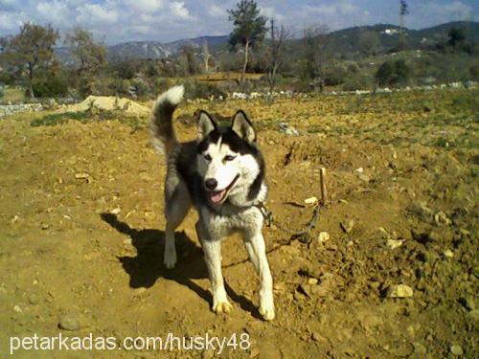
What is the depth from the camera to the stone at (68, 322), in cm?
356.8
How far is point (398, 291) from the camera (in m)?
3.613
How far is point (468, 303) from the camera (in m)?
3.379
